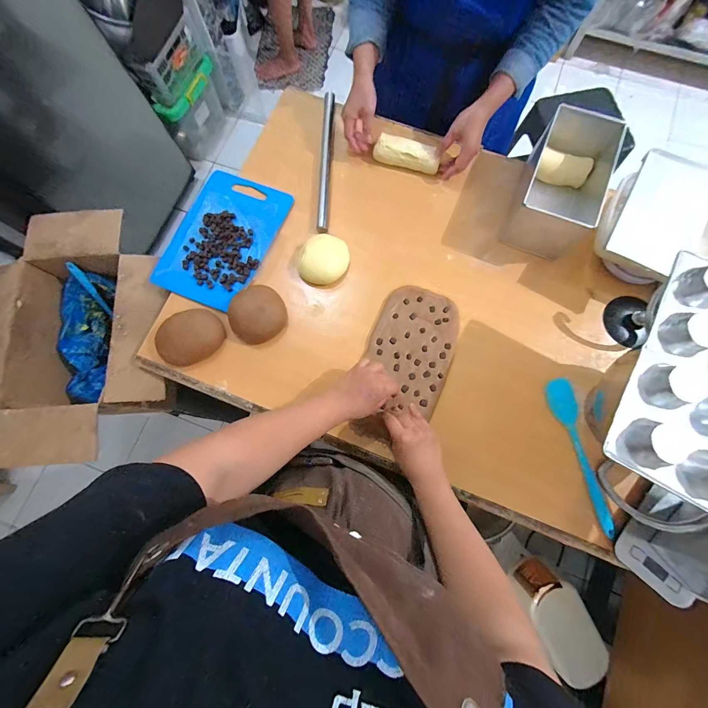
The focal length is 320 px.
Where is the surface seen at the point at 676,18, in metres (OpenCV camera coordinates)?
(1.401, -1.457, 1.382)

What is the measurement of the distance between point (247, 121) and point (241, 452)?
1.903 m

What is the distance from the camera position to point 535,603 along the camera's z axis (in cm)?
76.4

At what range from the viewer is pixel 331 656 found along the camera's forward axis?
0.192m

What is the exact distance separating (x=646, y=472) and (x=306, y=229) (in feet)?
2.168

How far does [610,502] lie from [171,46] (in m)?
1.936

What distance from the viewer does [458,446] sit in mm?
615

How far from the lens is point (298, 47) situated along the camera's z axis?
1604mm

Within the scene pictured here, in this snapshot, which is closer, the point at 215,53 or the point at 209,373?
the point at 209,373

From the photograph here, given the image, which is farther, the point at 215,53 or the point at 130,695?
the point at 215,53

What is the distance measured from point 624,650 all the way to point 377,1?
1661 millimetres

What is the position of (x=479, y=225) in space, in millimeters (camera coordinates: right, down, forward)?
(268, -274, 681)

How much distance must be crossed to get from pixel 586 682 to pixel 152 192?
2.235m

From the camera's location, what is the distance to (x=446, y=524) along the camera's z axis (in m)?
0.401

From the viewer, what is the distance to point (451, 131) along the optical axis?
24.74 inches

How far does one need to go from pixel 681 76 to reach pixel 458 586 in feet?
7.995

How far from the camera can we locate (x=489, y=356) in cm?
62.4

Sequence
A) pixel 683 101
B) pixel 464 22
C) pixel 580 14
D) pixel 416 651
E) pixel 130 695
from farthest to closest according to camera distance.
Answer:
pixel 683 101 > pixel 464 22 > pixel 580 14 > pixel 416 651 > pixel 130 695

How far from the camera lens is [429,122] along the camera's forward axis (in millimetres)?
722

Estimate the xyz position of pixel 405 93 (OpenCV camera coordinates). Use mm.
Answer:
(114, -574, 702)

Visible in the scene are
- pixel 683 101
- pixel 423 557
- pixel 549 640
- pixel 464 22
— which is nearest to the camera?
pixel 423 557

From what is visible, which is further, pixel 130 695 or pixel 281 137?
pixel 281 137

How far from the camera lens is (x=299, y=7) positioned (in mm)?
1506
